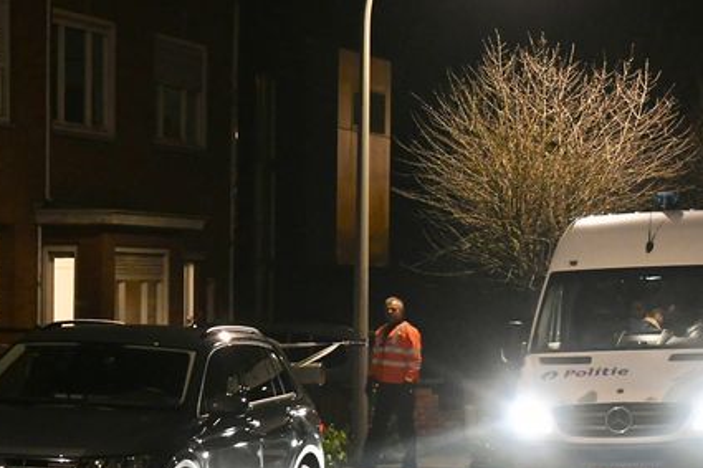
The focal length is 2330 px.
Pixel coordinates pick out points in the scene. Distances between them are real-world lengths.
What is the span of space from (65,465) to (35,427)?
500 millimetres

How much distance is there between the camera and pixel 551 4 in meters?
58.1

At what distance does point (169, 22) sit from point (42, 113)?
163 inches

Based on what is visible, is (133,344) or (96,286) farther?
(96,286)

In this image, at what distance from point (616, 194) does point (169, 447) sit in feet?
59.0

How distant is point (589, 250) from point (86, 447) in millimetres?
7122

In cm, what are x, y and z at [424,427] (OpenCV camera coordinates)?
(95, 251, 3023)

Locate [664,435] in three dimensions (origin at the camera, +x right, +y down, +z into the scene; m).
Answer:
(2.41, 1.56, 17.97)

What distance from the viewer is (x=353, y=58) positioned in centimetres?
4159

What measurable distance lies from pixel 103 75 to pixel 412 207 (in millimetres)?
19219

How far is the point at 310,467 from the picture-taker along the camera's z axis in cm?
1598

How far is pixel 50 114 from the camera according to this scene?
100ft

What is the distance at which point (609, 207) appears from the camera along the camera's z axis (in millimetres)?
30502

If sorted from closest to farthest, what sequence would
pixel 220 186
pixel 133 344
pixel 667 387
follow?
pixel 133 344, pixel 667 387, pixel 220 186

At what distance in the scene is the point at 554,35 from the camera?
56.4 metres

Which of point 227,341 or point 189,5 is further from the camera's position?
point 189,5

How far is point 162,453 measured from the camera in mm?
13487

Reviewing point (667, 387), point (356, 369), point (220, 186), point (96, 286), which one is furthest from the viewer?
point (220, 186)

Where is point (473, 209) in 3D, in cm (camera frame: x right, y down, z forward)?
(165, -33, 3139)

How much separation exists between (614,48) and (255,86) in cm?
2061

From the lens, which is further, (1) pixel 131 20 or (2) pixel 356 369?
(1) pixel 131 20

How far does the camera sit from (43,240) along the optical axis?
1190 inches

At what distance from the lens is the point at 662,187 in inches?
1421
